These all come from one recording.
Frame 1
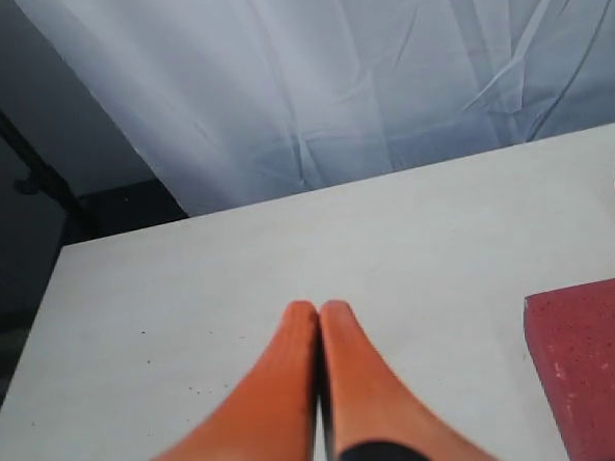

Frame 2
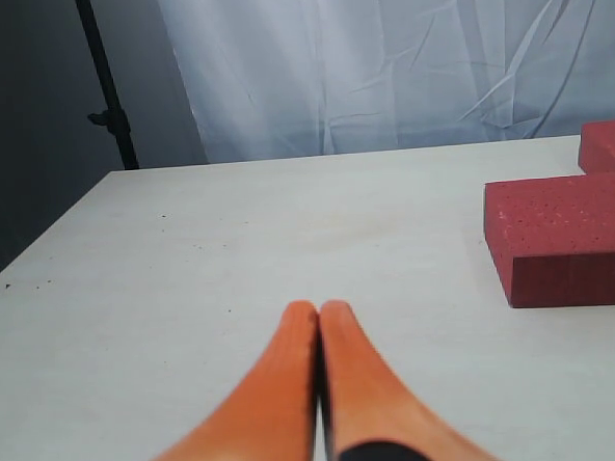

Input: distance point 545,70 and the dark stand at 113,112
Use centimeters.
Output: Approximately 61.9 cm.
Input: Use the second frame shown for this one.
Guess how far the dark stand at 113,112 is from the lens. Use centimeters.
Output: Approximately 77.8 cm.
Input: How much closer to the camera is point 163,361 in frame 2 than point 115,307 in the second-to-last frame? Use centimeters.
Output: 16.3 cm.
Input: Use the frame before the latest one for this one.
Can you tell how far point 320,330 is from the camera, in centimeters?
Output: Approximately 10.1 cm.
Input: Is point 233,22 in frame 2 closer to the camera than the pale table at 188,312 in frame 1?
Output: No.
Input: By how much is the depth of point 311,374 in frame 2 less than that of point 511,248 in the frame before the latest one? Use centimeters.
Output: 38.9 cm.
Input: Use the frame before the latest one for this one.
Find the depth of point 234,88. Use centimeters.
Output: Approximately 56.3 cm.
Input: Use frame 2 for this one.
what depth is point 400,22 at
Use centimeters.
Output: Approximately 65.9 cm.
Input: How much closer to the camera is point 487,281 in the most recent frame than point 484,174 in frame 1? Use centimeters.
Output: 11.1 cm.
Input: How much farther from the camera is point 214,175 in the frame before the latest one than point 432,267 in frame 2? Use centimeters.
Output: 21.1 cm.
